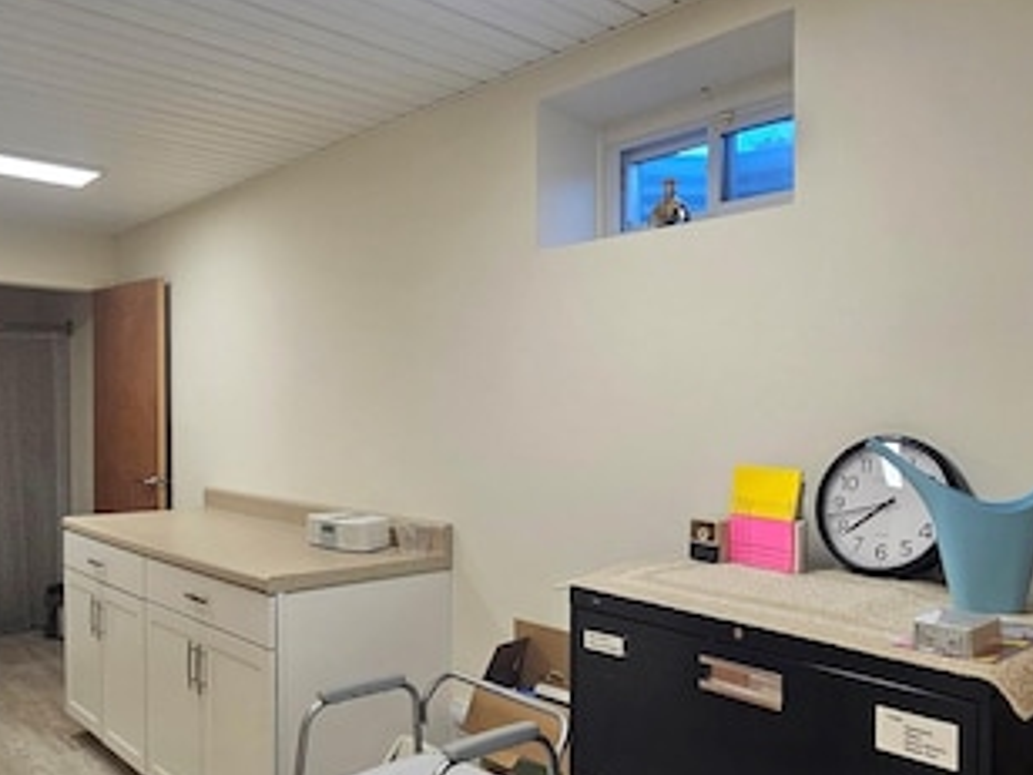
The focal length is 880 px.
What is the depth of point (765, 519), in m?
1.898
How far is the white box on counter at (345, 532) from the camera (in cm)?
294.1
